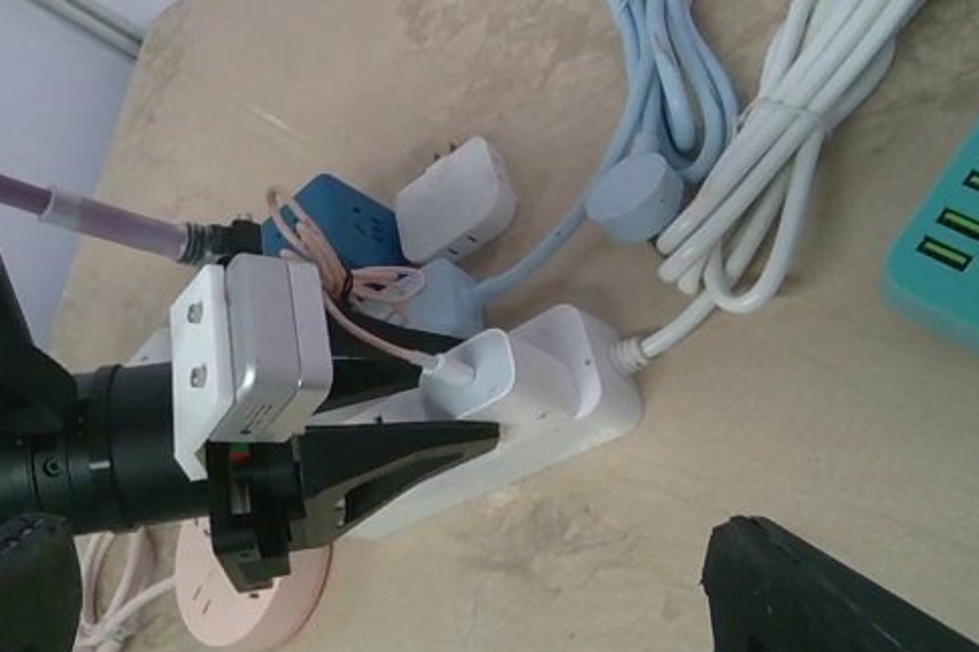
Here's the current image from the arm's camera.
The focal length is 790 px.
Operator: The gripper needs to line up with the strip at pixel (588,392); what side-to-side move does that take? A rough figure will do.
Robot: Right by 7 cm
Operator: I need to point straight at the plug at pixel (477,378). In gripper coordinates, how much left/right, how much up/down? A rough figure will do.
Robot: Right by 3 cm and down by 8 cm
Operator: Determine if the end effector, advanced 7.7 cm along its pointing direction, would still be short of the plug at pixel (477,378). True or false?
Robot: True
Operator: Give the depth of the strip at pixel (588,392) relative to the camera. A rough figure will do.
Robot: 30 cm
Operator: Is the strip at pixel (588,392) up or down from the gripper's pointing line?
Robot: Down
